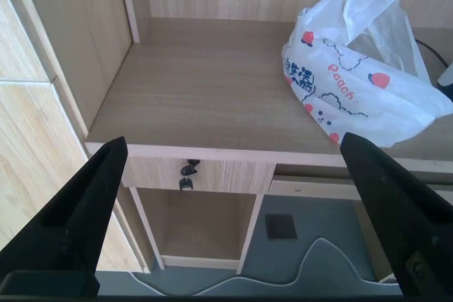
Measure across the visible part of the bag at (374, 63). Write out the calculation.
True size ~ 24.5 cm
Edge pixels: (302, 102), (415, 43)
Size in the image = sqrt((415 - 302)**2 + (102 - 43)**2) = 127 px
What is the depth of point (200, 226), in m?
0.979
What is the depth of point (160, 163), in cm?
49.6
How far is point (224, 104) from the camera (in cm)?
51.9
